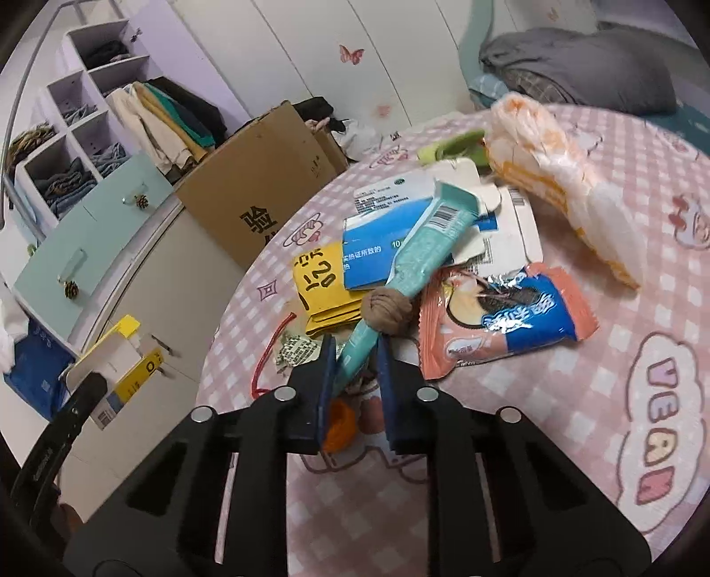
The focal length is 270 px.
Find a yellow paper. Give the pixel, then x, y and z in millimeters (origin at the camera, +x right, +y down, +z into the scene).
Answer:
(321, 283), at (-20, 6, 157)

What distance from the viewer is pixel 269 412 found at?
66 millimetres

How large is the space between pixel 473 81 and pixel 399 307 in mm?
1467

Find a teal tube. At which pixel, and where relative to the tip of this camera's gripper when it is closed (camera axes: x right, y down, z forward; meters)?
[417, 252], offset (0.028, -0.046, -0.002)

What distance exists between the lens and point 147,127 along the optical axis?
0.724 m

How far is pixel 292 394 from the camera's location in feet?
0.247

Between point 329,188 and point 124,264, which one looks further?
point 124,264

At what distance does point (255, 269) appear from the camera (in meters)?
0.289

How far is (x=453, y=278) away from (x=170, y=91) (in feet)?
4.696

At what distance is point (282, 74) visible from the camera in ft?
3.513

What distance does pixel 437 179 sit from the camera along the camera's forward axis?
16.4 cm

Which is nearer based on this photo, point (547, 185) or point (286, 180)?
point (547, 185)

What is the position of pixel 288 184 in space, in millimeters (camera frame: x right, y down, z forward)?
(-209, -271, 790)

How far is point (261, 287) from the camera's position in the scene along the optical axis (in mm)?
257

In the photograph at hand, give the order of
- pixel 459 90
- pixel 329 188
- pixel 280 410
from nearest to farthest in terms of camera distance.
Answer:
pixel 280 410 → pixel 329 188 → pixel 459 90

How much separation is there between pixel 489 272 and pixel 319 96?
130.5 cm

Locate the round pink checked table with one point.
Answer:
(576, 422)

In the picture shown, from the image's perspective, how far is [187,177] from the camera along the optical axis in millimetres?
745

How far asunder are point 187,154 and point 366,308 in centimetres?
112.0

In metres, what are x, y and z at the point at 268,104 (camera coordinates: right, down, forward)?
(-0.458, -0.877, 1.173)
